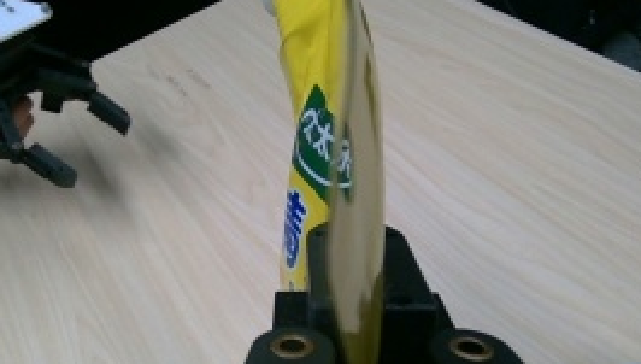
Q: does the spot at column 160, row 316 sit further than 0.5 m away from the lens
Return a boolean.
A: False
Q: How much farther from the viewer is the spot at column 32, row 201 than the spot at column 39, row 8? I need it in m. Roughly is fine. Number only.
A: 0.09
Q: Find the distance between the spot at column 601, row 22 and the camera. I need it in m. Roughly is fine. Number only.
A: 1.53
Q: How far is the spot at column 160, row 316 away from the spot at column 8, row 295? I need it in m. Roughly is fine. Number only.
A: 0.14
